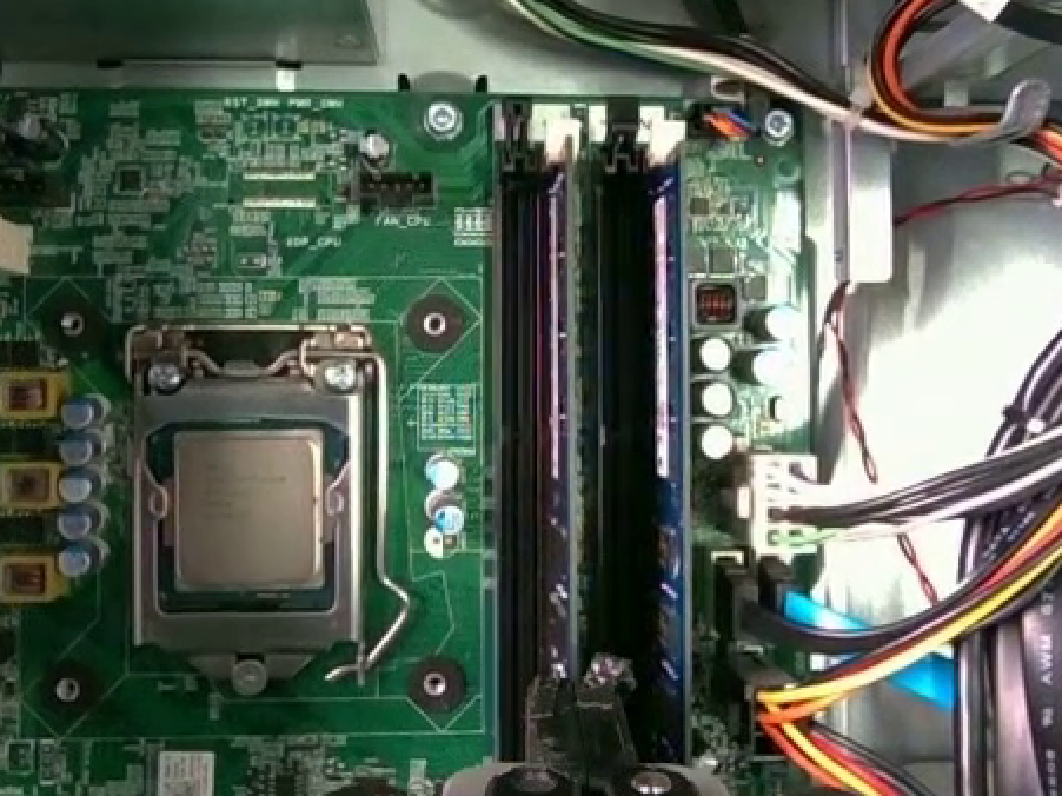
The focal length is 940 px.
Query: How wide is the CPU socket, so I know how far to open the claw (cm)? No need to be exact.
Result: 5 cm
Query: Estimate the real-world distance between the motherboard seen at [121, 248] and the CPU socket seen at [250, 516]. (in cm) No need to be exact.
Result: 6 cm
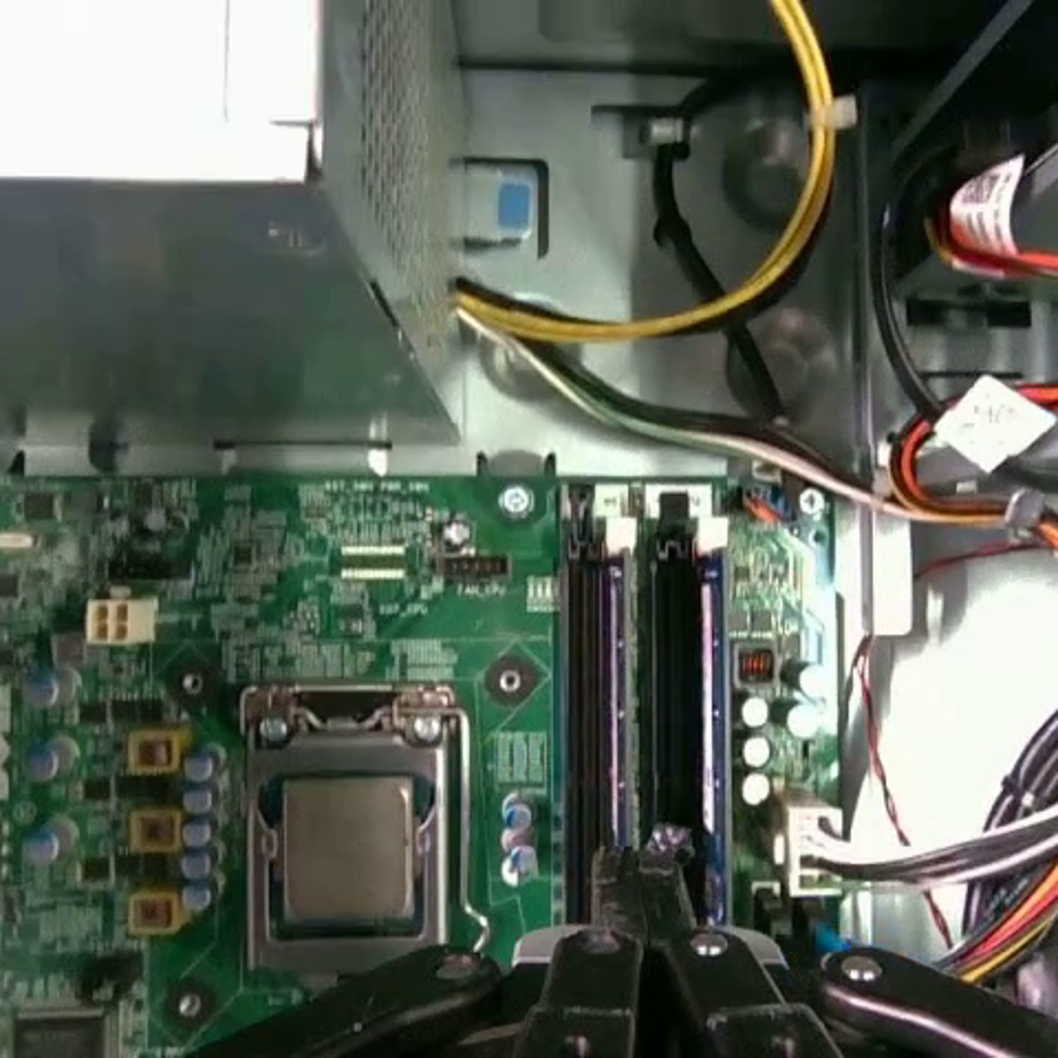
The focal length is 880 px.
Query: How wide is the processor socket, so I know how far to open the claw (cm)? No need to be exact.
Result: 3 cm
